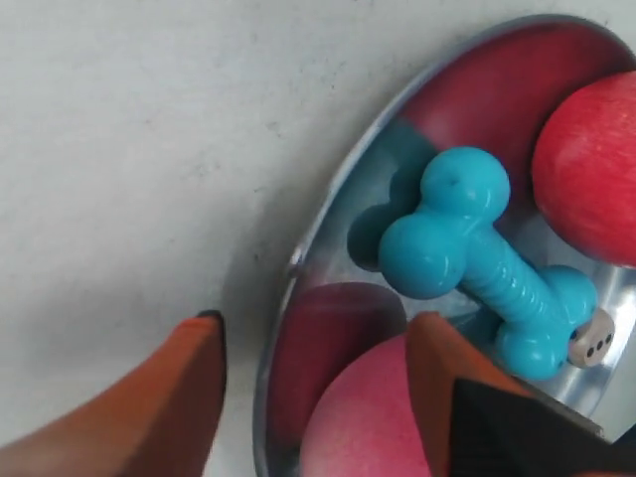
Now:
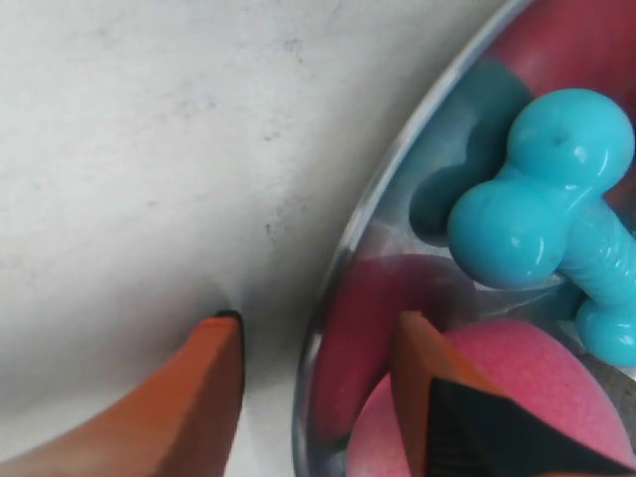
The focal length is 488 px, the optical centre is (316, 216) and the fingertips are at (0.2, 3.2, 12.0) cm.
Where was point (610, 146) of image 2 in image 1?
[492, 187]
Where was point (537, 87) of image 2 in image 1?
[440, 146]
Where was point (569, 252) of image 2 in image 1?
[472, 269]
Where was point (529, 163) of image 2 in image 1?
[434, 200]
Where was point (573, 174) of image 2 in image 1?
[467, 206]
